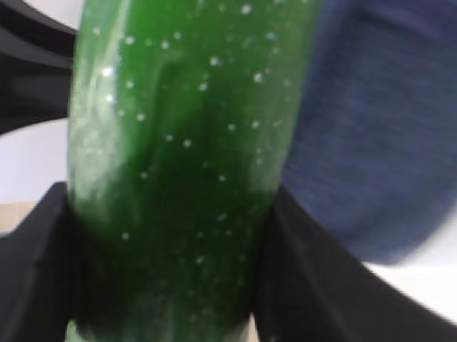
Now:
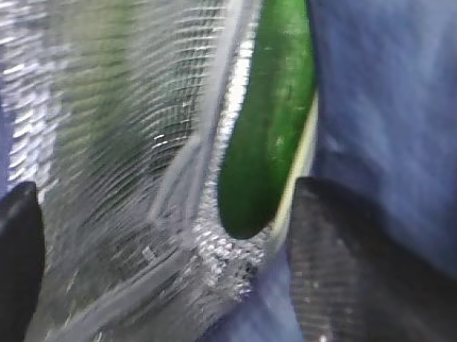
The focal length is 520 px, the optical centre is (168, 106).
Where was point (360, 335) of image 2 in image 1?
on the gripper
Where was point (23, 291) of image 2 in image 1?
on the gripper
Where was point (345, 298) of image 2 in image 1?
on the gripper
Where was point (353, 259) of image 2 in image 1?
on the gripper
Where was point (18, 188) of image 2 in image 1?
on the gripper
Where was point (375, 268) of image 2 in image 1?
on the gripper
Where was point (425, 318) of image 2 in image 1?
on the gripper
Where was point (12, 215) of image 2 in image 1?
on the gripper
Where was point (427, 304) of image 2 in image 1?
on the gripper
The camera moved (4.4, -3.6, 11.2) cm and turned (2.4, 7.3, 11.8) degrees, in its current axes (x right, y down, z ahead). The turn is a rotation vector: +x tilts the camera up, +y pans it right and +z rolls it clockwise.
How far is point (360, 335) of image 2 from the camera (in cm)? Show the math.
In image 1: it moves with the camera, so can't triangulate
Depth ≈ 8.0 cm
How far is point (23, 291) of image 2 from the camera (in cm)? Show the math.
In image 1: it moves with the camera, so can't triangulate
Depth ≈ 10.3 cm
